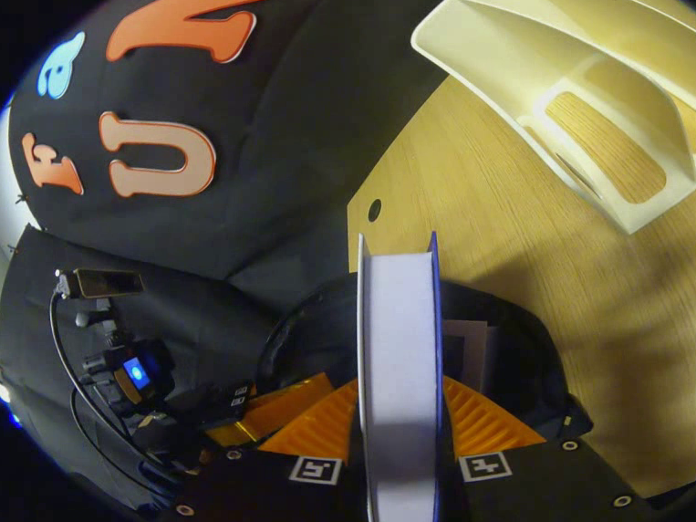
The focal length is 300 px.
Question: i need the depth for the point at x=528, y=284
Give it in mm.
Answer: It's 249 millimeters away.

Question: is the point at x=232, y=155 closer than 1100 millimeters to the camera
Reply YES or NO.
Answer: YES.

Question: How far does the point at x=232, y=155 sit from the bookshelf at pixel x=607, y=99? Give it in mm.
Answer: Best guess: 670 millimeters.

Question: In this picture, how far from the camera is the bookshelf at pixel x=607, y=99? Give it in mm.
Answer: Around 156 millimeters.

